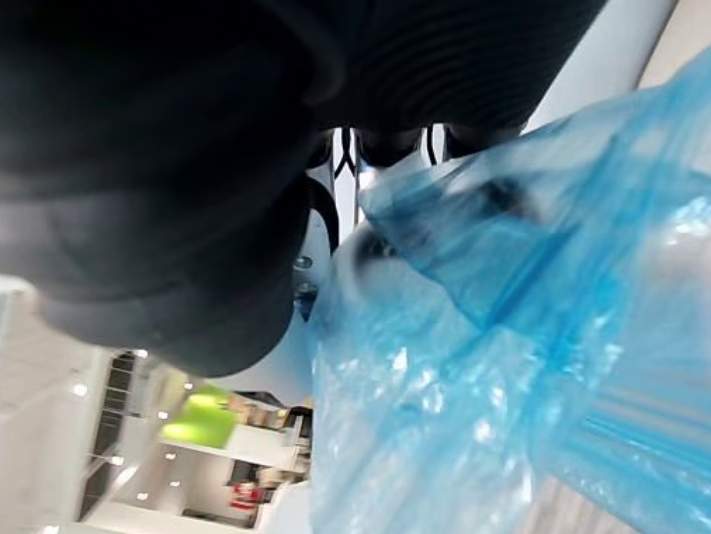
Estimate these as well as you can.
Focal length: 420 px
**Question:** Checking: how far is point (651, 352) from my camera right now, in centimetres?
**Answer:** 14.3cm.

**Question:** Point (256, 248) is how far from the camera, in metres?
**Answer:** 0.060m.

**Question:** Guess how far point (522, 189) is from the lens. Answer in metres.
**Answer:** 0.103m.

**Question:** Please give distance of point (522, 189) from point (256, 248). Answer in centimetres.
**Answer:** 7.1cm.

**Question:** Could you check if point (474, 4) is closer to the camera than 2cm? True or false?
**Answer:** False.

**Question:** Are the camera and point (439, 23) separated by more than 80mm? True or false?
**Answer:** False.

